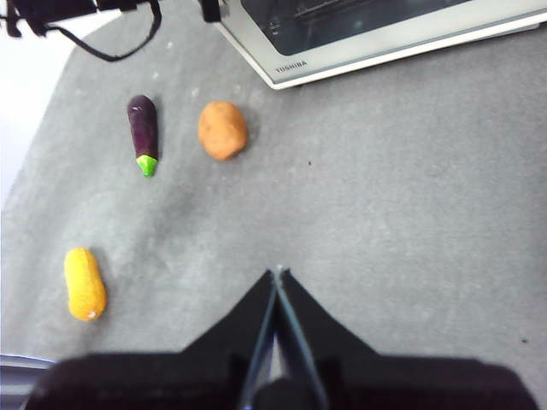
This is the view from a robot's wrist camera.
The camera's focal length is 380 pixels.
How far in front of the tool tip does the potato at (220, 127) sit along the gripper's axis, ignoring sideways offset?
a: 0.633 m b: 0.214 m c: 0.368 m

c

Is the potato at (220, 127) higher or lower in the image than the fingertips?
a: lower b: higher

b

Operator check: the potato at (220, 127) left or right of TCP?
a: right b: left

b

